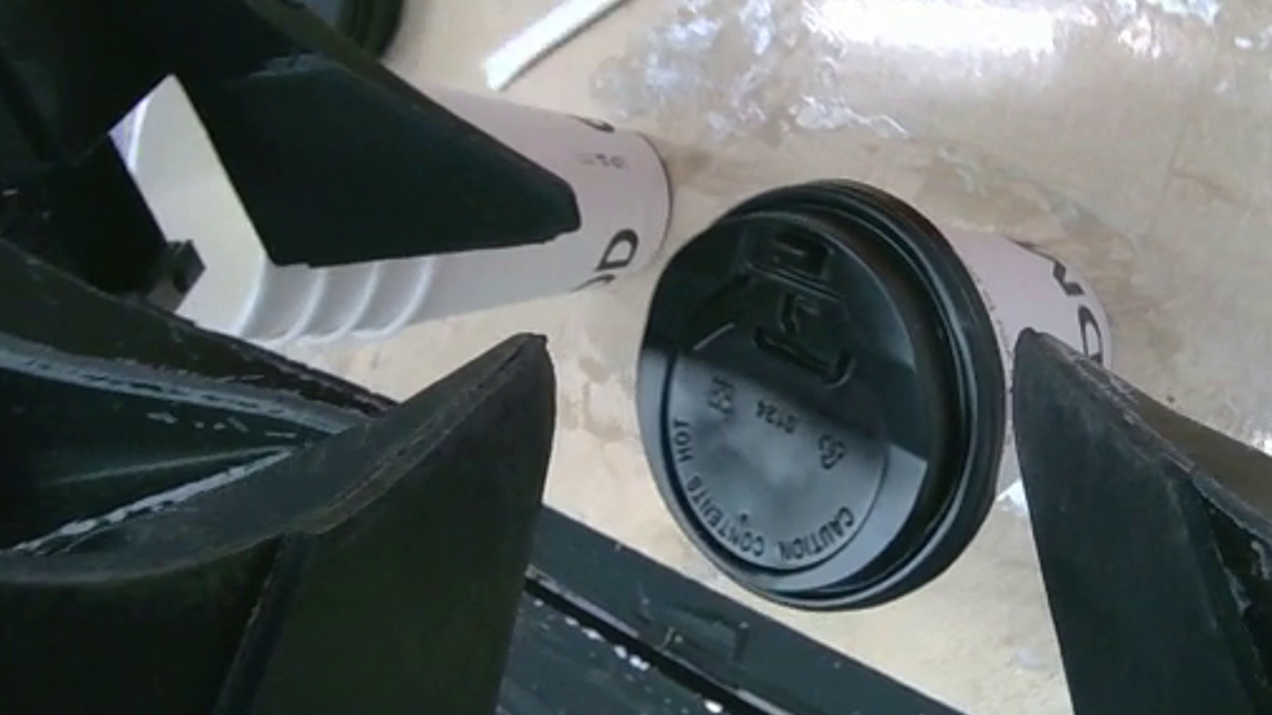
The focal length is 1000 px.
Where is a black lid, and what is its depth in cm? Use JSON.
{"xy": [822, 368], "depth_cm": 20.1}
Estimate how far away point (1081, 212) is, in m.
0.29
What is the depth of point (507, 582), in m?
0.12
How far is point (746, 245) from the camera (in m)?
0.21
